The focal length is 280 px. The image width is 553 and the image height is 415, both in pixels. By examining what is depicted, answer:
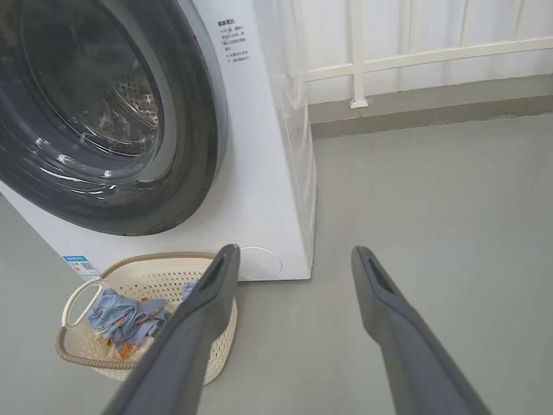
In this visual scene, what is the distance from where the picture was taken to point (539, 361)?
0.39m

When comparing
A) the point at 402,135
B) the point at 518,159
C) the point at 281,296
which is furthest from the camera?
the point at 402,135

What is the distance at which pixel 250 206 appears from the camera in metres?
0.49

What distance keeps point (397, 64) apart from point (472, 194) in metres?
0.61

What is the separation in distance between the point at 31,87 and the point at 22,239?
84.2cm

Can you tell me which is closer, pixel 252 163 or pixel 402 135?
pixel 252 163

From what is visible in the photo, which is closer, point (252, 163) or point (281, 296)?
point (252, 163)

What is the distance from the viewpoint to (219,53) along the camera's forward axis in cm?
35.1

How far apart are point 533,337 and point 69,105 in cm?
87.1

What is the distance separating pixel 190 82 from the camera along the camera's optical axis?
0.33 metres

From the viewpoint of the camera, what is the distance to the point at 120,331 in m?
0.52

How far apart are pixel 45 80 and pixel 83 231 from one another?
28.8 centimetres

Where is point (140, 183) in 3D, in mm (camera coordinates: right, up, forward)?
(-218, 39, 468)

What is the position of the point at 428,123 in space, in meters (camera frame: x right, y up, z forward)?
(0.576, 0.319, 1.053)

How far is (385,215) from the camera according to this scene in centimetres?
72.4

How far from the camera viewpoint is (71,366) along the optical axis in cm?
57.7

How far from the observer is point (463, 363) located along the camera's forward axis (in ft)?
1.38

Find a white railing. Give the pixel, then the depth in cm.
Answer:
(436,55), 101.7 cm
